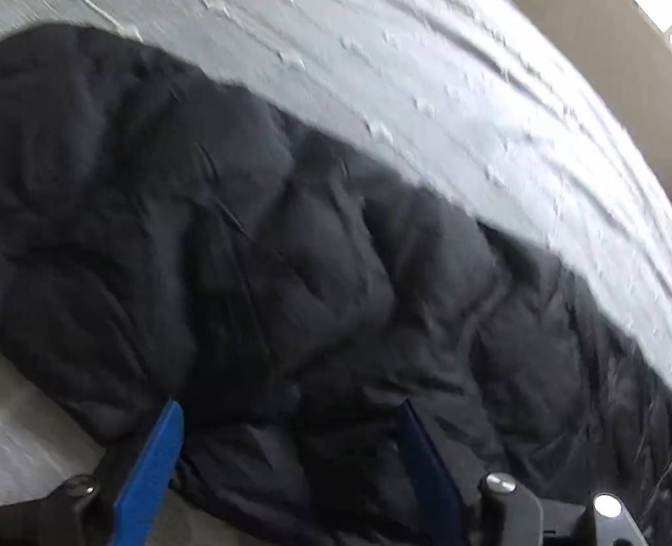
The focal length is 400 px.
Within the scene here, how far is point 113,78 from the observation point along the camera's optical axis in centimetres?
14.2

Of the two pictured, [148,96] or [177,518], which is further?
[148,96]

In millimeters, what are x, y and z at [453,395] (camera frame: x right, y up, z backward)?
(46, -45, -144)

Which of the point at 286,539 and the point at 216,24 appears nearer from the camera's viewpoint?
the point at 286,539

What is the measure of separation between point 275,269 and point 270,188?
0.034 m

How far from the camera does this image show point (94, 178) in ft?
0.400

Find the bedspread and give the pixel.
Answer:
(435, 58)

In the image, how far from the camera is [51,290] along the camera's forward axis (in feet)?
0.342

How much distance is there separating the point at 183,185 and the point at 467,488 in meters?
0.128

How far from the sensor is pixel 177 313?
119 millimetres

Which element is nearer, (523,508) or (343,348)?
(523,508)

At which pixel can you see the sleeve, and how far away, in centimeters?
(148,234), 12.1 centimeters

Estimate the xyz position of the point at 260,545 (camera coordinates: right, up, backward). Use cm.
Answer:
(-2.2, -8.7, -10.5)

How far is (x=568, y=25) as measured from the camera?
5.202 feet

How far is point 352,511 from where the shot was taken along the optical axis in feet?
0.378

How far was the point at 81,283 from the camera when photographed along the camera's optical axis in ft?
0.356

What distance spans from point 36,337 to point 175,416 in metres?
0.051

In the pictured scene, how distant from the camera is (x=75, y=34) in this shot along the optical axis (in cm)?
13.9
